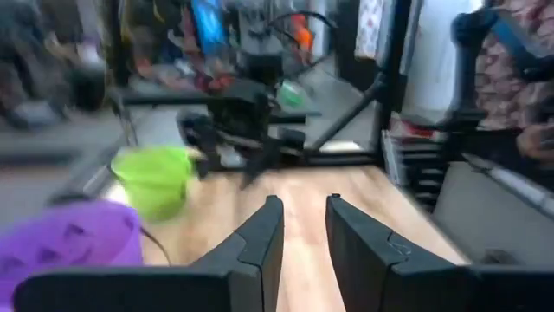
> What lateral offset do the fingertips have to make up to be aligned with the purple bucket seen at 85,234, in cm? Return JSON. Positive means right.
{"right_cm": -30.2}
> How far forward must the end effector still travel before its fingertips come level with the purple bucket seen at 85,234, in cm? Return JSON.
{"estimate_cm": 25.5}
